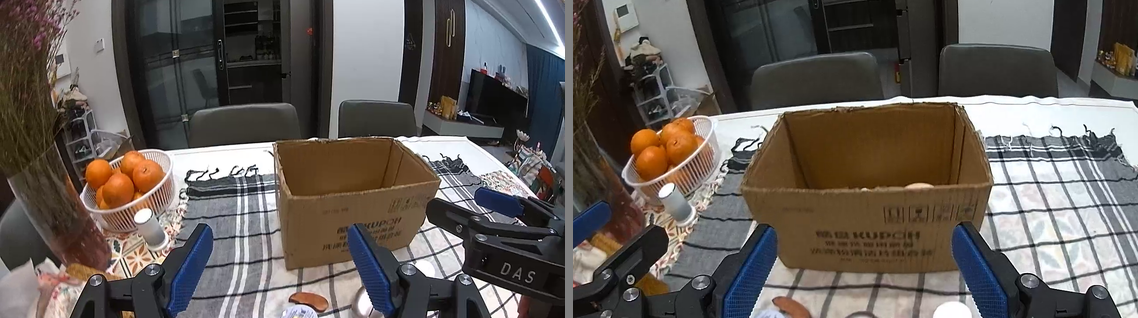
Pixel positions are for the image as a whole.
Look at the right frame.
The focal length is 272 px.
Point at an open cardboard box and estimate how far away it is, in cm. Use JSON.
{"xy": [868, 198], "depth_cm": 21.9}
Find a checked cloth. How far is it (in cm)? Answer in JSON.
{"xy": [1057, 203], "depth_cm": 34.3}
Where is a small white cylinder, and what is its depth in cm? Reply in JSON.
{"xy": [677, 203], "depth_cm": 38.3}
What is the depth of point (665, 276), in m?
0.315
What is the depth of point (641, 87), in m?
1.348
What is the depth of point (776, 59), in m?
1.590
